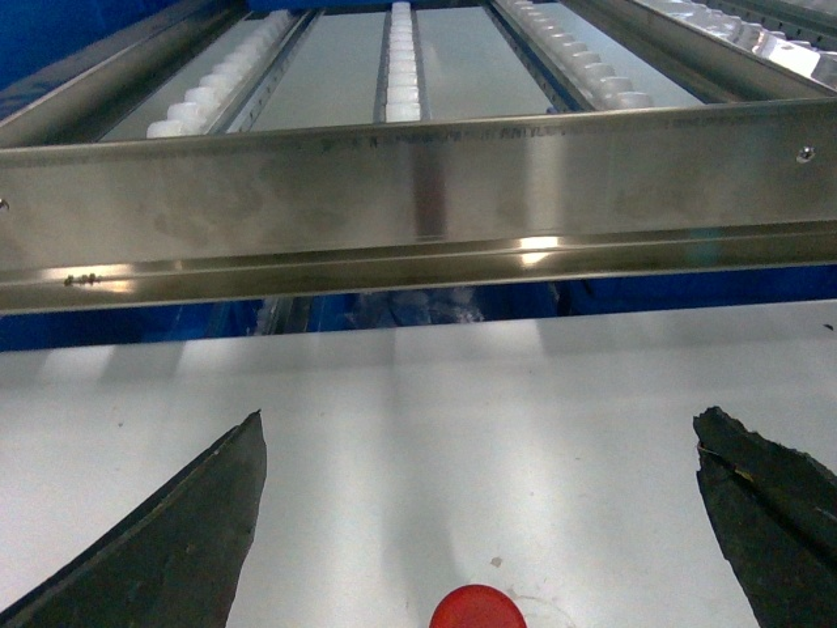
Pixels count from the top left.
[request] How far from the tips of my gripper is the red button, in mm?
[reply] 138
